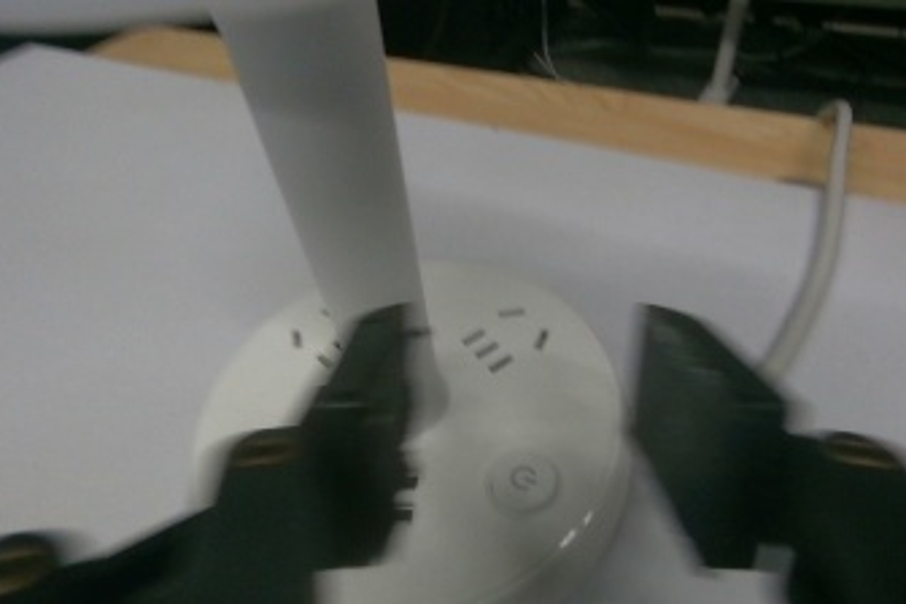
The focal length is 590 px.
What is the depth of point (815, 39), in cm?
152.2
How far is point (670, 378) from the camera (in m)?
0.08
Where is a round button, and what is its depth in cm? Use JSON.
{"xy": [524, 473], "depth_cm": 13.8}
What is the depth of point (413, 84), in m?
0.39
